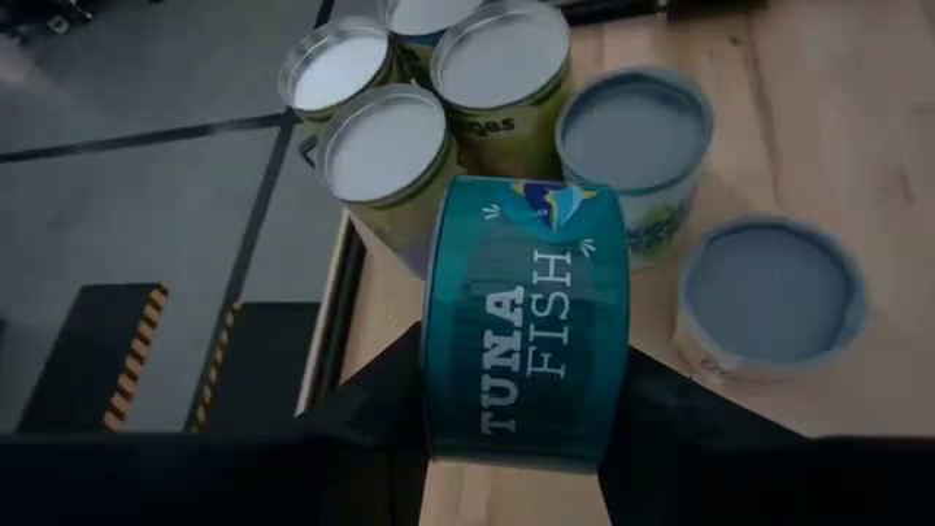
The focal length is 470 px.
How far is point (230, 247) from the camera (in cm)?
173.7
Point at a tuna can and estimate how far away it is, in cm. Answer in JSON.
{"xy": [528, 291], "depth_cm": 7.7}
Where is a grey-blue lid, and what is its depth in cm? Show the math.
Position in the image: (770, 287)
Endpoints: (772, 216), (772, 364)
Size in pixels = 364 - 216 = 148 px
Actual size ≈ 6.1 cm
Distance from the camera = focal length × actual size / size in pixels = 470 × 6.1 / 148 = 19.4 cm
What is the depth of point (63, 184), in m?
2.220
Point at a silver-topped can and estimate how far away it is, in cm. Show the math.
Position in the image: (387, 151)
Endpoints: (358, 218), (447, 129)
Size in pixels = √((447 - 358)² + (218 - 129)²) = 126 px
Actual size ≈ 5.8 cm
Distance from the camera = focal length × actual size / size in pixels = 470 × 5.8 / 126 = 21.6 cm
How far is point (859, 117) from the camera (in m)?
0.405
